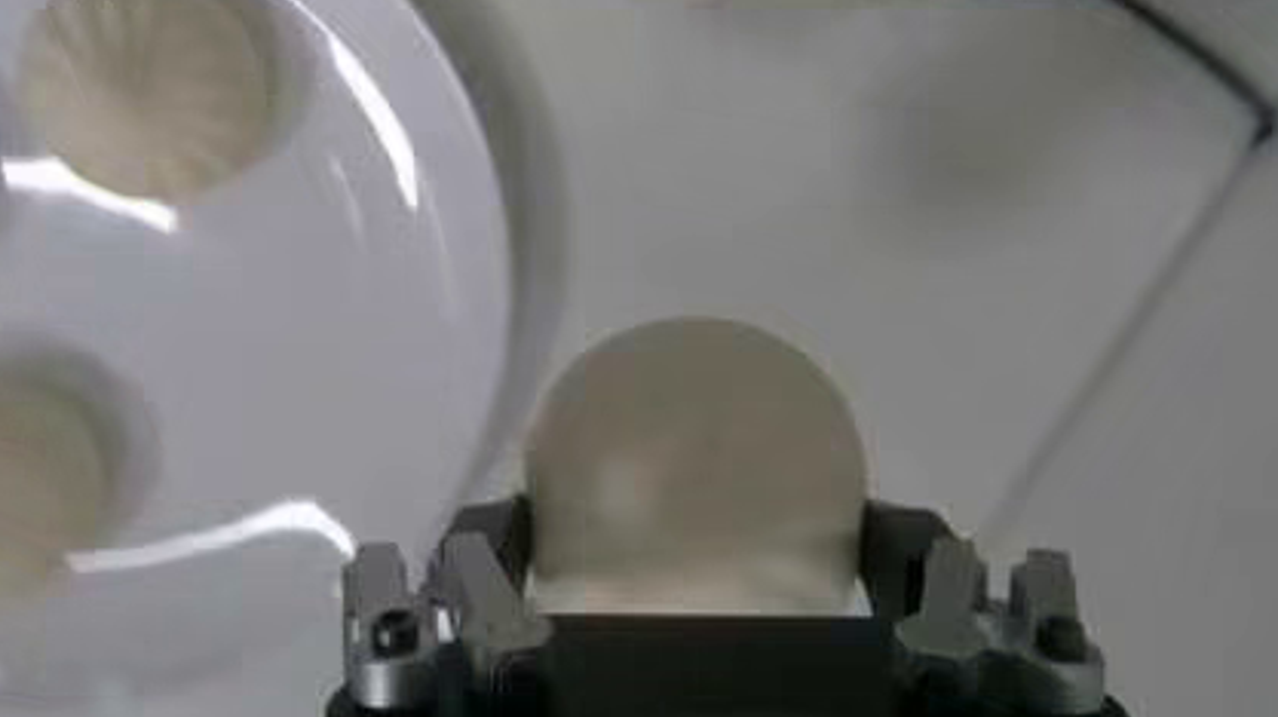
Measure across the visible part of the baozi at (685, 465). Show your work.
Real span ≈ 7.7 cm
Edge pixels: (525, 465), (865, 465)
Span in the image = 865 − 525 = 340 px
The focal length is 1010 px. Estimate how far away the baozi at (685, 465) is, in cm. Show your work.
Distance = focal length × real span / span in the image = 1010 × 7.7 / 340 = 22.9 cm
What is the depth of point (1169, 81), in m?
0.490
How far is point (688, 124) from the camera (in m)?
0.440
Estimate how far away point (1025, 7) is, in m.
0.466
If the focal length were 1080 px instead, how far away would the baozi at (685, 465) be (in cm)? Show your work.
Distance = focal length × real span / span in the image = 1080 × 7.7 / 340 = 24.5 cm
